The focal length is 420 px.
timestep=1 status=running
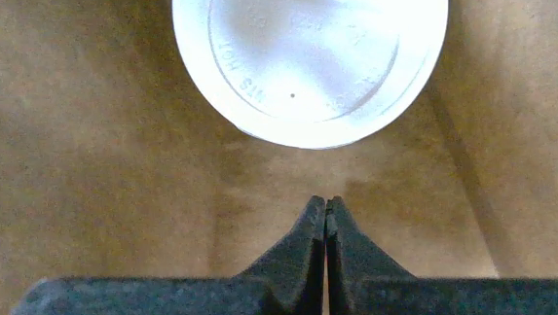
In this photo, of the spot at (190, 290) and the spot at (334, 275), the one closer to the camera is the spot at (190, 290).
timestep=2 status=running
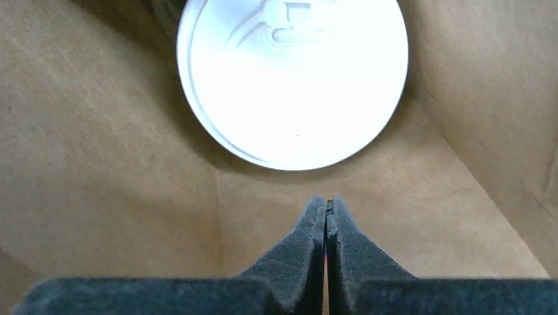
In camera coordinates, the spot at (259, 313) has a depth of 3.4 centimeters.
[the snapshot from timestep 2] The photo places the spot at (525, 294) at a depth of 3.1 centimeters.
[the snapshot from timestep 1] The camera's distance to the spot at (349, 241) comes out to 9.8 centimeters.
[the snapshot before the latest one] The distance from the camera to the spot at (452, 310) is 3.1 centimeters.
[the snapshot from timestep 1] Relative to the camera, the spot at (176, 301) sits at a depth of 3.4 centimeters.
